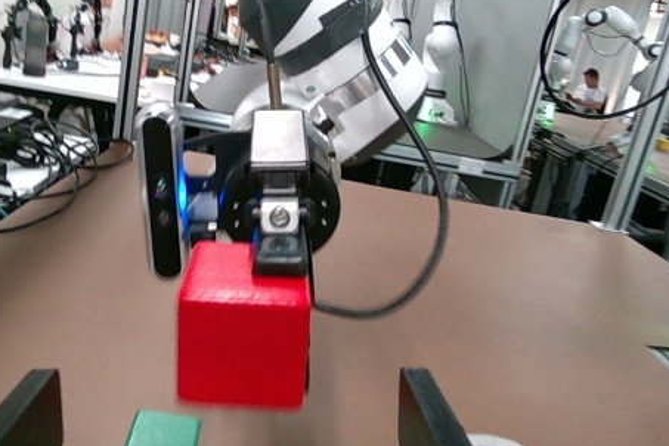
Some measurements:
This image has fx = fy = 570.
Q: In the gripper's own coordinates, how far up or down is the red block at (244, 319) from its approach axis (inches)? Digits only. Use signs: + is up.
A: -1.0
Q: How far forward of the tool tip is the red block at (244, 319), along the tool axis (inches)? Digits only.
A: 4.5
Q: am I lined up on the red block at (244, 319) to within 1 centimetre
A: No.
